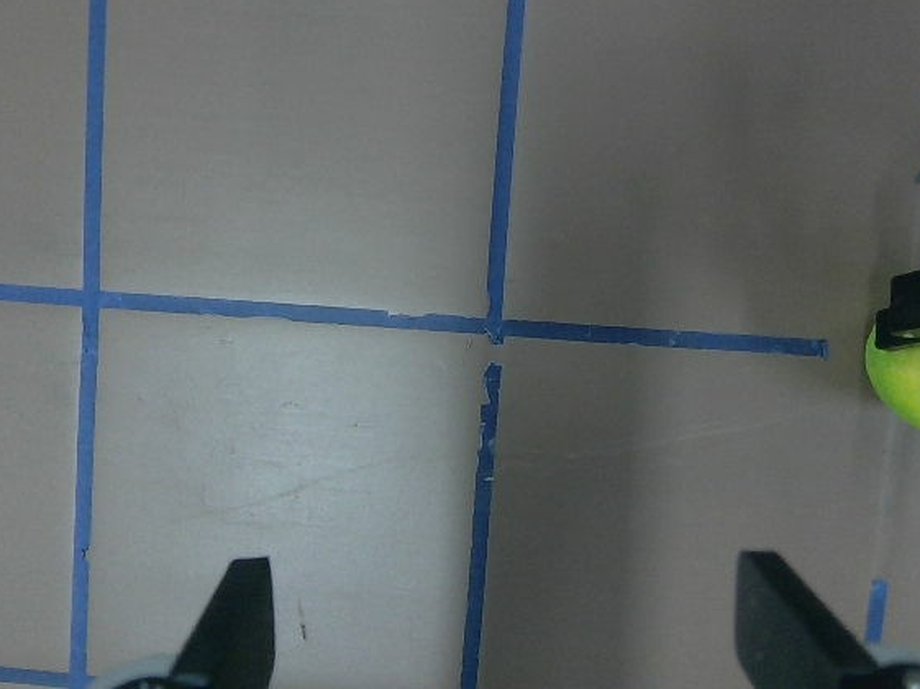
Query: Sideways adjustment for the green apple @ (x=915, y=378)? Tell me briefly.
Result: 22.8 cm to the right.
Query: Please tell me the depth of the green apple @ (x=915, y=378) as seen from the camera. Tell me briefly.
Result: Estimated at 38.7 cm.
